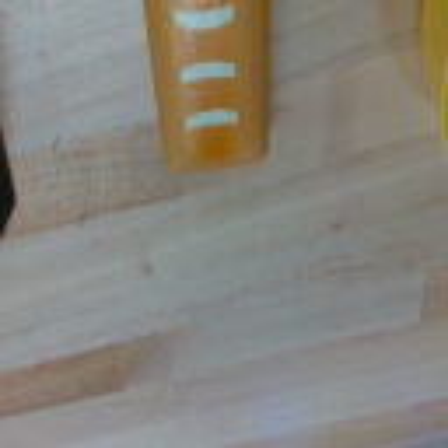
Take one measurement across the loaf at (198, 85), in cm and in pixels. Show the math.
Physical size: about 4.6 cm
Opposite edges: (155, 85), (267, 85)
Apparent size = 267 - 155 = 112 px
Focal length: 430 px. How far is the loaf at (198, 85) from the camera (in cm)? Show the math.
Depth = focal length * physical size / apparent size = 430 * 4.6 / 112 = 17.7 cm
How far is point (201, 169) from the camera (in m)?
0.196
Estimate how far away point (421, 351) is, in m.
0.306
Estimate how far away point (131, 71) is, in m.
0.195
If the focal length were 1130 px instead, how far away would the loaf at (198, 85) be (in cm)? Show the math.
Depth = focal length * physical size / apparent size = 1130 * 4.6 / 112 = 46.4 cm
